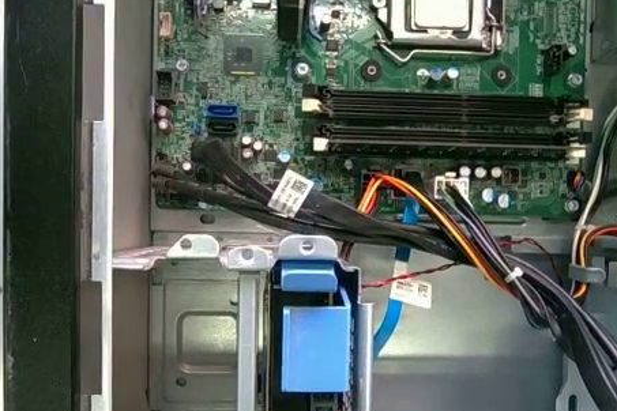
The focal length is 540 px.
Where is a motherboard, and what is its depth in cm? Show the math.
Location: (347, 44)
Endpoints: (155, 63), (584, 63)
Size in the image = 584 − 155 = 429 px
Physical size ≈ 24.4 cm
Distance = focal length × physical size / size in the image = 540 × 24.4 / 429 = 30.7 cm
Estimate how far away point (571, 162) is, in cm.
31.0
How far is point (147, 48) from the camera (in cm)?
28.8
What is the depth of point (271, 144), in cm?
29.9
